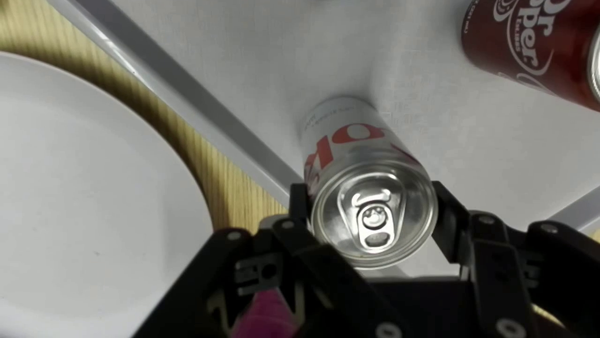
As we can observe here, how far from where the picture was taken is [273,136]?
0.782 feet

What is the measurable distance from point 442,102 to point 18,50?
0.903 ft

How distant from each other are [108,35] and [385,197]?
173mm

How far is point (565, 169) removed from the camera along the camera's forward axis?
0.26 m

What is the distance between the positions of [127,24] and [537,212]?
12.62 inches

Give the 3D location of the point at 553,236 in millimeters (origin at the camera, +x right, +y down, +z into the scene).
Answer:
(83, 22, 114)

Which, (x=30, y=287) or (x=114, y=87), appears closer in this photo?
(x=114, y=87)

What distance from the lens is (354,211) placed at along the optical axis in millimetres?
147

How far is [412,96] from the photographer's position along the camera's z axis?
230 millimetres

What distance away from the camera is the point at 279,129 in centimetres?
23.7

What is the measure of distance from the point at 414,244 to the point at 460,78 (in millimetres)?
130

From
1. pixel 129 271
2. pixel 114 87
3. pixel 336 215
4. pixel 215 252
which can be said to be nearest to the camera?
pixel 215 252

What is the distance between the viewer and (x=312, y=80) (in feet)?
0.73

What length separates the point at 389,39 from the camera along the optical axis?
0.703 feet

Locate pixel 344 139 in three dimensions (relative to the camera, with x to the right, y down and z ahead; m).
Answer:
(0.020, -0.014, 0.164)

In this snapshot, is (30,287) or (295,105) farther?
(30,287)

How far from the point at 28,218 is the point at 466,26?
337 millimetres

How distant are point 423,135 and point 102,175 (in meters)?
0.23

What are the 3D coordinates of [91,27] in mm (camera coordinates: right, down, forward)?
(-115, -77, 188)

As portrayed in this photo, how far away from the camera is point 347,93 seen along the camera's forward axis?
0.749ft

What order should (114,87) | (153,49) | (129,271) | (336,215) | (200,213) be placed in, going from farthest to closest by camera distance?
(129,271), (200,213), (114,87), (153,49), (336,215)

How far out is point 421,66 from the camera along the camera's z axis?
22.2 cm

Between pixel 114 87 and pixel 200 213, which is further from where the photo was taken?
pixel 200 213
